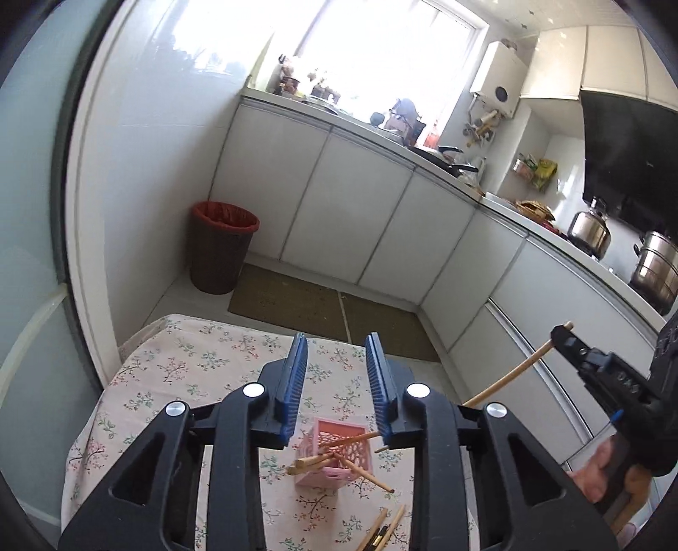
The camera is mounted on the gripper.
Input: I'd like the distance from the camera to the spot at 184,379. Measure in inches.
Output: It's about 13.8 in away.
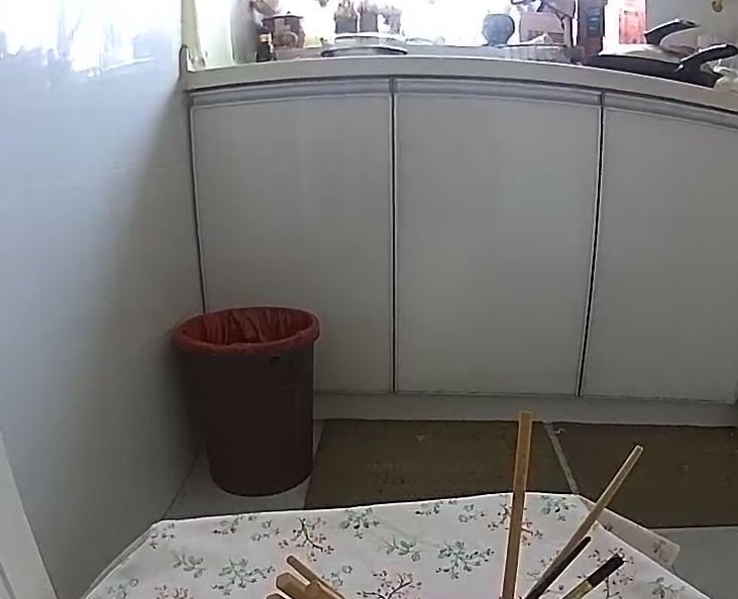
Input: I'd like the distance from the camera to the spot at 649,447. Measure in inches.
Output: It's about 48.7 in away.
